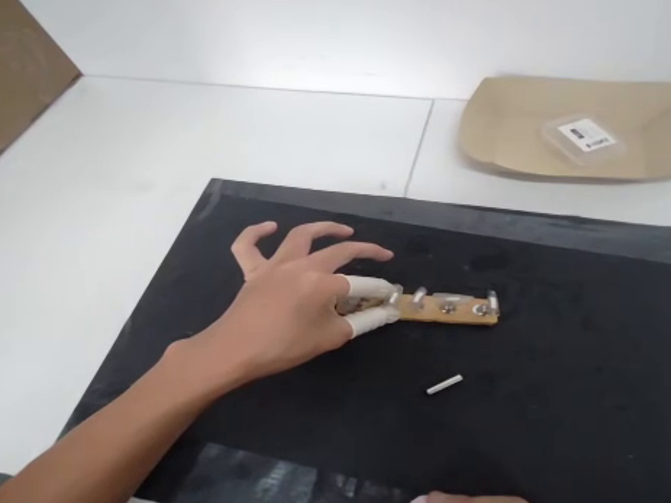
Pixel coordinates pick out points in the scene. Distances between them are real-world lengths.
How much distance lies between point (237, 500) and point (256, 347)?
135mm

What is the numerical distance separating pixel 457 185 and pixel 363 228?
3.80 inches

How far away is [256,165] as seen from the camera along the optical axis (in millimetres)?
430

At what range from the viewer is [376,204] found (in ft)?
1.304

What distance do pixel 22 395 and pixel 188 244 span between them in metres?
0.188

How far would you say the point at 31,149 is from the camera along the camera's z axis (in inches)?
18.41

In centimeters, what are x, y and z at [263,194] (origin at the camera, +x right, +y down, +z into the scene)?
(-6.6, -6.8, 41.4)

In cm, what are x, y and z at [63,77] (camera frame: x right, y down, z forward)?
(-30.6, -25.7, 50.9)

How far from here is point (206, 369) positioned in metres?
0.249

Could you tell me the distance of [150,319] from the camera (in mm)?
353

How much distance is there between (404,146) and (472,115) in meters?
0.068

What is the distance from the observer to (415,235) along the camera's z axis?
1.230 ft

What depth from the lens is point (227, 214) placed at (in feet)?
1.329

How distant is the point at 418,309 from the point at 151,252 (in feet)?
0.758

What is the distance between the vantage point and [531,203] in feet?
1.248

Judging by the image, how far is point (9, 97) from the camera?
0.457 metres

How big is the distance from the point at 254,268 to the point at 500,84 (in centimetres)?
30.4

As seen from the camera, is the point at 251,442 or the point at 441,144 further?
the point at 441,144

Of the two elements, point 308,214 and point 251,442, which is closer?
point 251,442

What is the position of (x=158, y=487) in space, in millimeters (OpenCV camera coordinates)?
(-113, 198, 286)
